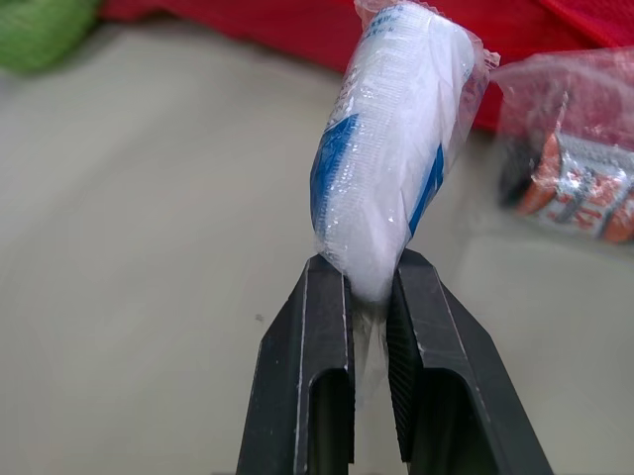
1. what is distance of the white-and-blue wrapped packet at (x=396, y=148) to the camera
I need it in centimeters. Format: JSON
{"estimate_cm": 8.5}
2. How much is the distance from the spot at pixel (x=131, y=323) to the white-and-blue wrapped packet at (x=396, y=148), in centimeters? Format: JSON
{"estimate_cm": 10.0}
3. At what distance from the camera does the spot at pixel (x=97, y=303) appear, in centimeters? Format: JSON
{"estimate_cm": 13.1}
